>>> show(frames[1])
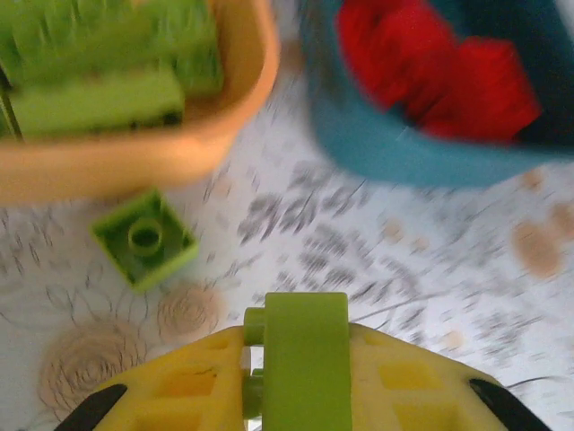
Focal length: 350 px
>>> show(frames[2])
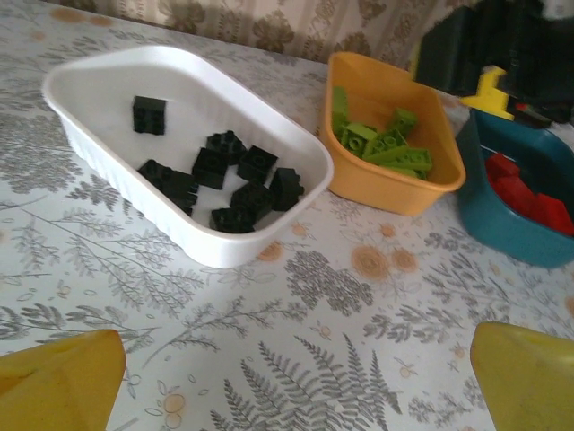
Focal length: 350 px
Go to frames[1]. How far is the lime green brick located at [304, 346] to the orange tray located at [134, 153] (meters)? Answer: 0.081 metres.
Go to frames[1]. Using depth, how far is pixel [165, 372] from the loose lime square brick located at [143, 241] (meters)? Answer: 0.088 metres.
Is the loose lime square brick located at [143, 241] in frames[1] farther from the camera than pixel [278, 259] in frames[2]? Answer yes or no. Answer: No.
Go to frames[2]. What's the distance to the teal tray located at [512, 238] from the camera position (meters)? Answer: 0.383 metres.
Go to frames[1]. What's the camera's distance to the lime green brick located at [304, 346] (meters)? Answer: 0.074 metres.
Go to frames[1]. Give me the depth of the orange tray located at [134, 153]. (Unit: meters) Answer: 0.112 metres.
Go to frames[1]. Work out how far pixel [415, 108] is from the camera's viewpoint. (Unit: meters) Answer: 0.225 metres.
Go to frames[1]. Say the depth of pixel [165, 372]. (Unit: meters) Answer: 0.070 metres.
